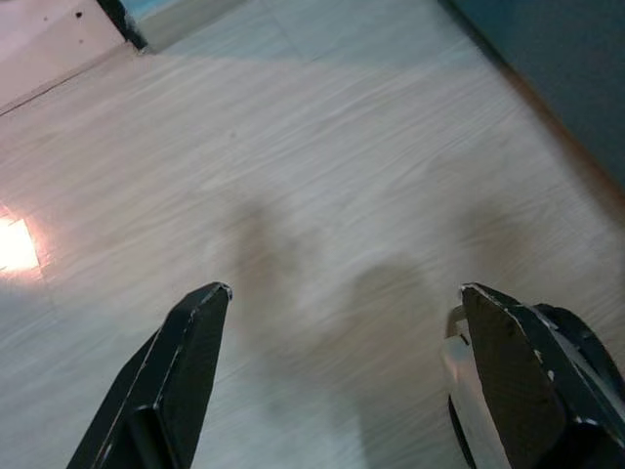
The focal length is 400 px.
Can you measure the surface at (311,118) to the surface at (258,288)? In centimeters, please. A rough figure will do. approximately 27 cm
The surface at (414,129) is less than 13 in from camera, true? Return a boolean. false
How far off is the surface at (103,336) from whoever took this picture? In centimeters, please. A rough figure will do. approximately 53 cm
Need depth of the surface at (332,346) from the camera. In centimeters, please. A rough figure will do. approximately 50 cm
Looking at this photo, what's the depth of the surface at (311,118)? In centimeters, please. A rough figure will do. approximately 60 cm
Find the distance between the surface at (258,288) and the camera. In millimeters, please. approximately 532 mm
